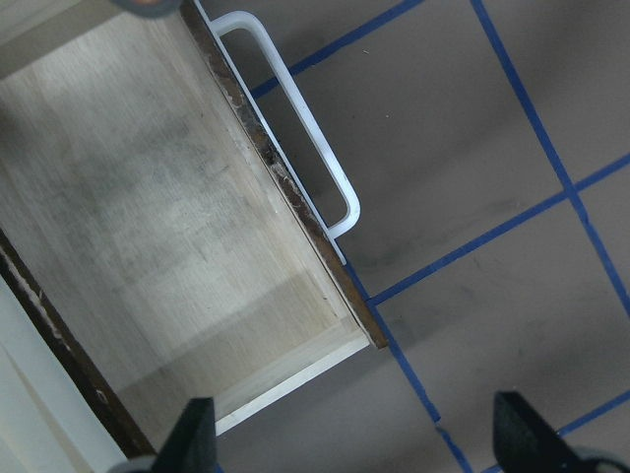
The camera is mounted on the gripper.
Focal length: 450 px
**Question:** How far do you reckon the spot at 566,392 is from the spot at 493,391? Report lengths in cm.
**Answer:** roughly 8.2 cm

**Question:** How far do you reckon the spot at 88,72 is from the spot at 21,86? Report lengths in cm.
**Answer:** roughly 5.0 cm

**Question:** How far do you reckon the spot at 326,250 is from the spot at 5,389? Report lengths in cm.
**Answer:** roughly 19.5 cm

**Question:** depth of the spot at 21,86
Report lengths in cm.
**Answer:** It's 33.2 cm away.

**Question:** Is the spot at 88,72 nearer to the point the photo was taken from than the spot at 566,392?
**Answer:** yes

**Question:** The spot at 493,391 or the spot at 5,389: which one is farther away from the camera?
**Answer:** That's the spot at 493,391.

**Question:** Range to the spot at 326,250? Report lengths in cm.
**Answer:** Estimated at 29.5 cm.

